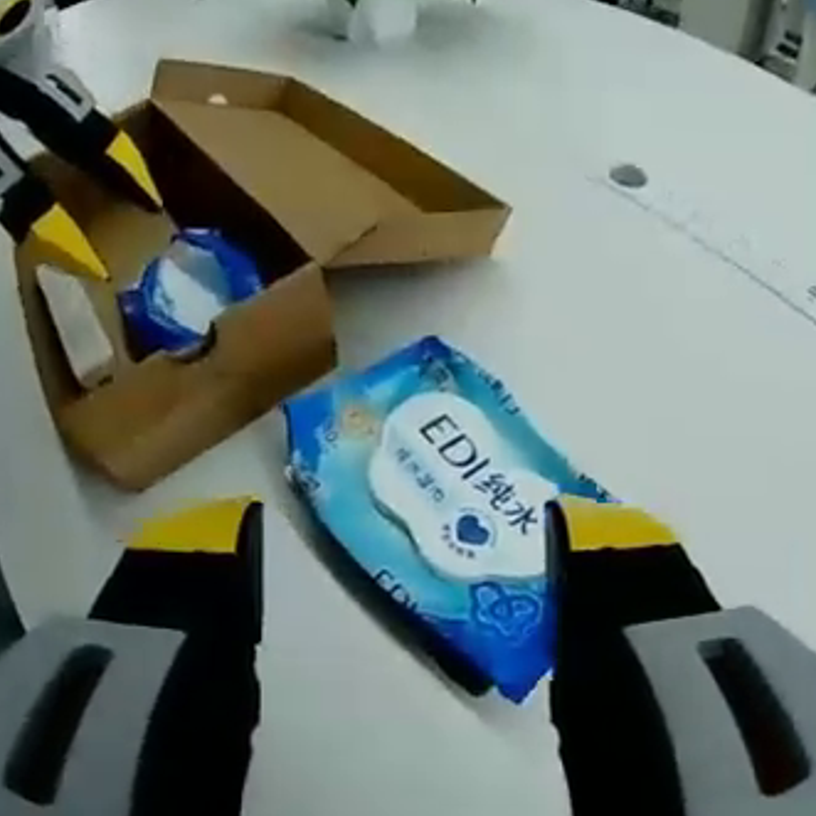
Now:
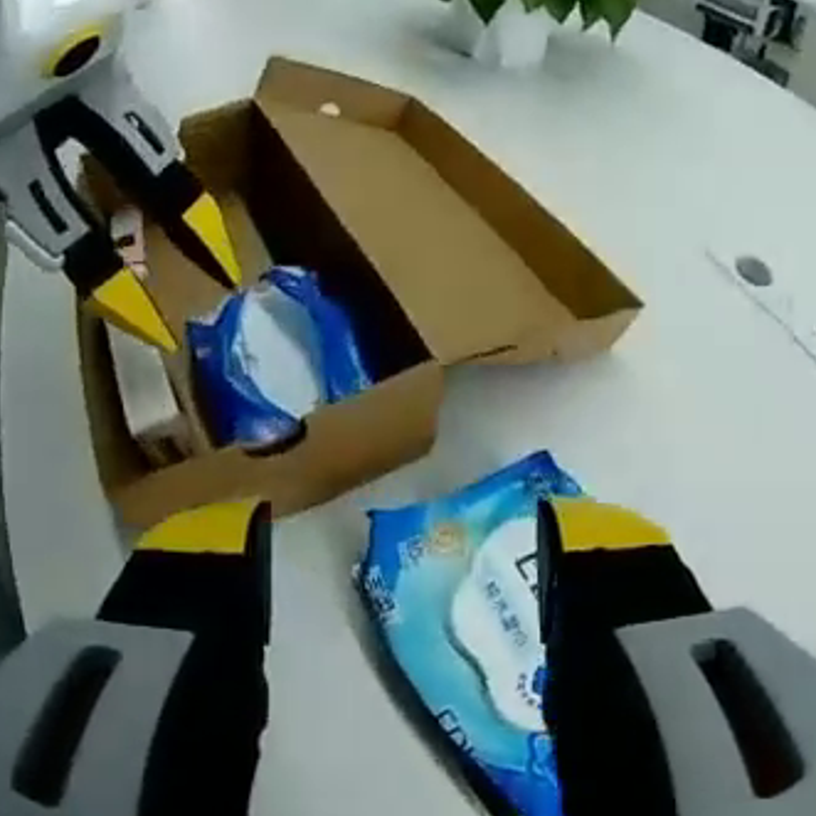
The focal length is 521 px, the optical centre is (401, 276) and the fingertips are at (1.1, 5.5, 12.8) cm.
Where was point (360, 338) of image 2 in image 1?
[260, 270]
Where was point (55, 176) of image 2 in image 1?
out of view
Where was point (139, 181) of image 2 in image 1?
[63, 132]
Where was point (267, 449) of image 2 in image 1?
[187, 358]
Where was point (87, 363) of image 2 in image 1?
[30, 313]
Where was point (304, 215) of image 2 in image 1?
[203, 188]
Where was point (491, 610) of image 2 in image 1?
[405, 471]
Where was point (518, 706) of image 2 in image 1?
[449, 556]
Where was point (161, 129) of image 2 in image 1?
[79, 87]
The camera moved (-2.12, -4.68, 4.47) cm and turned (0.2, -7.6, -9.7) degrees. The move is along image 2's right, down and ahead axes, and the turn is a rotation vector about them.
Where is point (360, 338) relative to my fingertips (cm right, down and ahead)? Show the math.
Match in image 1: (260, 270)
Lens distortion: small
Corrected for the turn = (260, 270) rotated by (-0.2, 7.6, 9.7) degrees = (334, 255)
Parallax in y = 255 − 338 = -83 px
Pixels from centre = 255 − 276 = -21 px
Depth = (focal length × move down − pixels from centre × move ahead) ÷ parallax = (521 × (-4.68) − (-21) × 4.47) ÷ (-83) = (-2438.28 − (-93.87)) ÷ (-83) = -2344.41 ÷ (-83) = 28.2 cm
Right of the camera = (x − centre x) × depth ÷ focal length = (360 − 401) × 28.2 ÷ 521 = -2.2 cm
Down from the camera = (y − centre y) × depth ÷ focal length = (338 − 276) × 28.2 ÷ 521 = 3.4 cm
Offset = (right, down, depth) − fingertips = (-2.2, 3.4, 28.2) − (1.1, 5.5, 12.8) = (-3.3, -2.1, 15.4) cm
Between the fingers? no
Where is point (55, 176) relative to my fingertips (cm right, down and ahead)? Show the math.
Match in image 1: out of view, so can't triangulate
Estimated depth ≈ 18.5 cm
Right of the camera ≈ -14.9 cm
Down from the camera ≈ -4.3 cm
Offset = (right, down, depth) − fingertips = (-14.9, -4.3, 18.5) − (1.1, 5.5, 12.8) = (-16.0, -9.8, 5.7) cm
Between the fingers? no
